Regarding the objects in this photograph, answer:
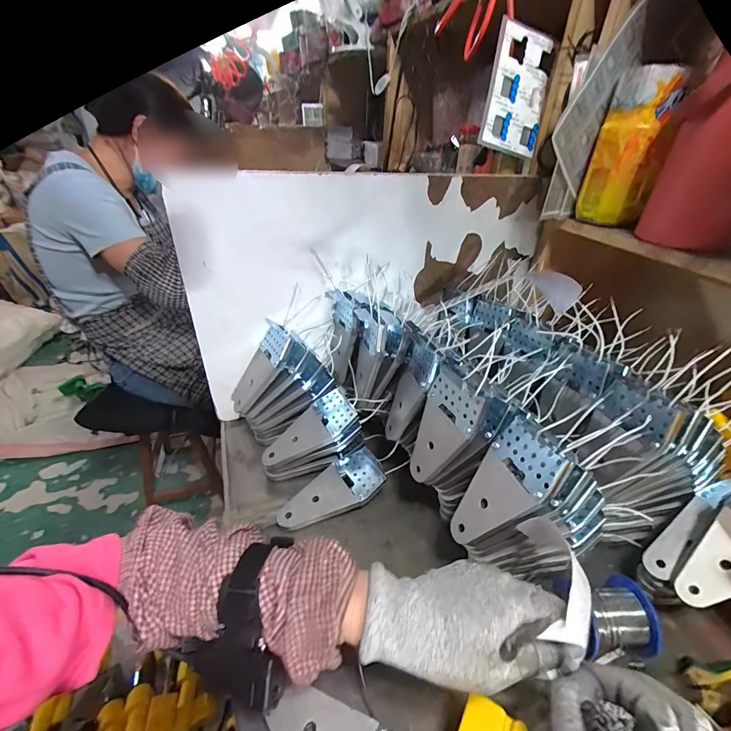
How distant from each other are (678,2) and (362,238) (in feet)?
1.473

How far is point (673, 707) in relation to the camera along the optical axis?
21.7 cm

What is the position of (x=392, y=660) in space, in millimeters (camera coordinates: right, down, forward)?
(18, 198, 239)

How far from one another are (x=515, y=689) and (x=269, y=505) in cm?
30.5

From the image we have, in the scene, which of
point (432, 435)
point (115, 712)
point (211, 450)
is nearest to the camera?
point (432, 435)

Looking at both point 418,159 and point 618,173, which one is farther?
point 418,159

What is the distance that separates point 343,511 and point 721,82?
583mm

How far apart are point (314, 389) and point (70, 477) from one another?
1429mm

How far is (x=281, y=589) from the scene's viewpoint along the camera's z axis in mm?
259

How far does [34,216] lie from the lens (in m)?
0.757

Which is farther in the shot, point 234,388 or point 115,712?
point 115,712

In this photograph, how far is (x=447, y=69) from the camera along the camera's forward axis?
2.570ft

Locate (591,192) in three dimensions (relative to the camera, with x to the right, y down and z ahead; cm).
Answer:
(30.3, -23.2, 47.6)

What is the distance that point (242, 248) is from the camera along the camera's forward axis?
0.515 metres

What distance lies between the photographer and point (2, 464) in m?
1.401

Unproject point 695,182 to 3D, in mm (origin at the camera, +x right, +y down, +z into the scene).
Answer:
(358, -199, 385)

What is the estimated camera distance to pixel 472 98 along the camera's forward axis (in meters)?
0.809

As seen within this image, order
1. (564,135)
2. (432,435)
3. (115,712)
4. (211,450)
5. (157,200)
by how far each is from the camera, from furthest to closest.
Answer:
(211,450)
(157,200)
(115,712)
(564,135)
(432,435)

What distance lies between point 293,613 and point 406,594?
0.082 meters

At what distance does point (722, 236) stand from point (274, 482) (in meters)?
0.619

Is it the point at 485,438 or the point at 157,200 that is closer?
the point at 485,438

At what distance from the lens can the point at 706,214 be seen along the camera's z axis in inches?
15.56

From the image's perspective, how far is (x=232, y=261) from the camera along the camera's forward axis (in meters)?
0.521
